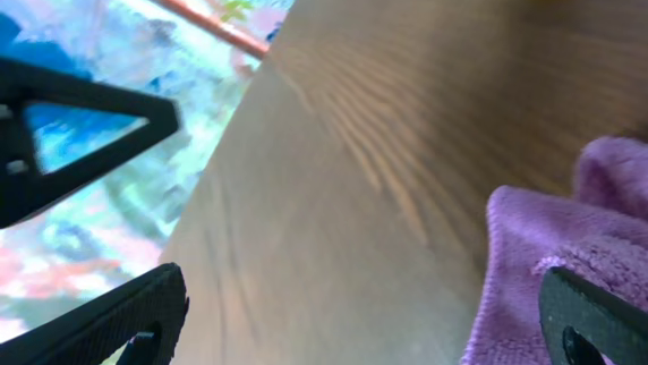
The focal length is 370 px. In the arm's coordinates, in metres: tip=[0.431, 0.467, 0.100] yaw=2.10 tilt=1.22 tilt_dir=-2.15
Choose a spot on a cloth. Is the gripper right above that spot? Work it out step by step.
Cloth: pixel (646, 200)
Where the gripper would land: (520, 326)
Gap right in the picture ≈ 0.052 m
Gap up in the picture ≈ 0.034 m
Picture right, in the arm's axes = (cos(yaw), sin(yaw)) = (cos(2.10), sin(2.10)) = (-0.505, 0.863)
Picture up, in the arm's axes = (-sin(yaw), cos(yaw)) = (-0.863, -0.505)
Move = gap right × picture right + gap up × picture up = 0.052 × (-0.505, 0.863) + 0.034 × (-0.863, -0.505) = (-0.056, 0.028) m
Goal = tip + move = (0.431, 0.467) + (-0.056, 0.028) = (0.375, 0.495) m
Distance to move = √((-0.056)² + 0.028²) = 0.063 m
Lined up (within 0.02 m)? 0.063 ≥ 0.02, so no
